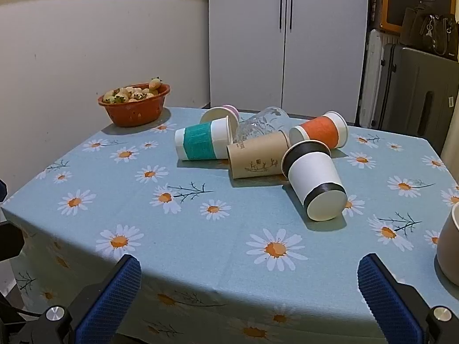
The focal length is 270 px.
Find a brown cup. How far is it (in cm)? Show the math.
Location: (256, 156)
Endpoints: (256, 137), (263, 175)
Size in pixels = sqrt((263 - 256)^2 + (175 - 137)^2) = 39 px
Real size: about 5.7 cm
Distance = focal length * real size / size in pixels = 270 * 5.7 / 39 = 39.5 cm
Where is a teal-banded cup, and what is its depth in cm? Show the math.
Location: (207, 140)
Endpoints: (200, 123), (206, 159)
Size in pixels = sqrt((206 - 200)^2 + (159 - 123)^2) = 36 px
Real size: about 5.9 cm
Distance = focal length * real size / size in pixels = 270 * 5.9 / 36 = 44.2 cm
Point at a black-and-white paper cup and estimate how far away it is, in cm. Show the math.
Location: (308, 164)
Endpoints: (299, 142), (328, 219)
Size in pixels = sqrt((328 - 299)^2 + (219 - 142)^2) = 82 px
Real size: about 10.9 cm
Distance = focal length * real size / size in pixels = 270 * 10.9 / 82 = 35.9 cm
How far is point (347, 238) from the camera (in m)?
0.305
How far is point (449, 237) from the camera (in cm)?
22.9
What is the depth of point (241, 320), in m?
0.259
